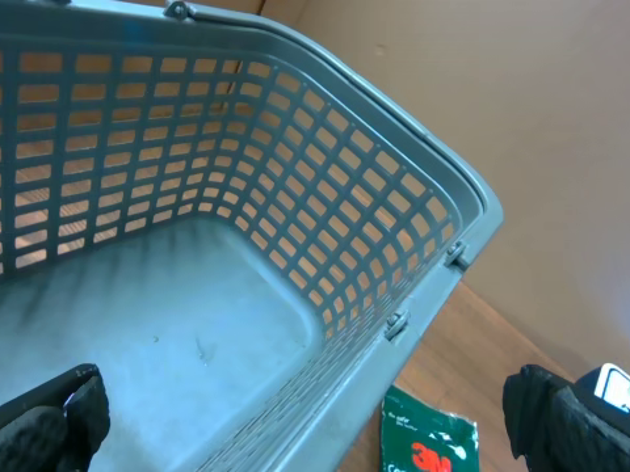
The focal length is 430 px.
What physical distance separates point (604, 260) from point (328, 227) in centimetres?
51.2

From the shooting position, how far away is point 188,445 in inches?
14.17

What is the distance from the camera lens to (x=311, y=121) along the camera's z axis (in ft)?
1.514

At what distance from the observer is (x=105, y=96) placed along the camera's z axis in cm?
32.1

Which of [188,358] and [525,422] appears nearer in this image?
[525,422]

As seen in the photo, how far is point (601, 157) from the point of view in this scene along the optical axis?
64.8 centimetres

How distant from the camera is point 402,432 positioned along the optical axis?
480mm

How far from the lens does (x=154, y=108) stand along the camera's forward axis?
0.379 metres

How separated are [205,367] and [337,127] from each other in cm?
27.1

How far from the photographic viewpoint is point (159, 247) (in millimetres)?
481

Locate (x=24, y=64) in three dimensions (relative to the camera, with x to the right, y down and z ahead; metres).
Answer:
(-0.184, -0.109, 0.266)

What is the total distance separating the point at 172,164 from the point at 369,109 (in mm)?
224

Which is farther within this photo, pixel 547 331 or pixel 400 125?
pixel 547 331

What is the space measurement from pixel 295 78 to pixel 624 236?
0.580m

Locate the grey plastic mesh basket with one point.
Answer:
(284, 156)

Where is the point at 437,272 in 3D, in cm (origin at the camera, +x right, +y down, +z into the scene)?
(6.9, 2.0, 24.0)

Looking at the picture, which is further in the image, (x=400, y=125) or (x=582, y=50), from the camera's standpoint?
(x=582, y=50)

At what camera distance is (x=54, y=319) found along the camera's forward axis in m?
0.376
